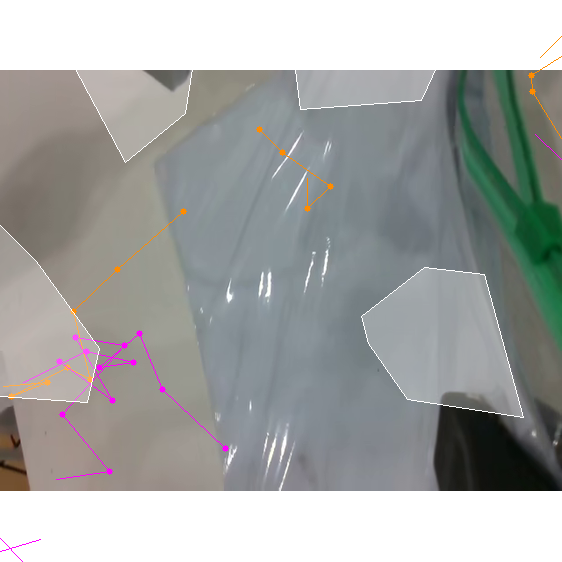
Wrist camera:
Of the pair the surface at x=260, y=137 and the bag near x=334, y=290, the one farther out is the surface at x=260, y=137.
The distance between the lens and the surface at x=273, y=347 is 29.5 centimeters.
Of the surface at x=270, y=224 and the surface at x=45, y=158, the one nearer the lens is the surface at x=270, y=224.
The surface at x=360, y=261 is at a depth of 27.9 centimeters.
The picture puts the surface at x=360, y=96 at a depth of 30.4 centimeters.
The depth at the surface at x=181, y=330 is 32.9 centimeters.
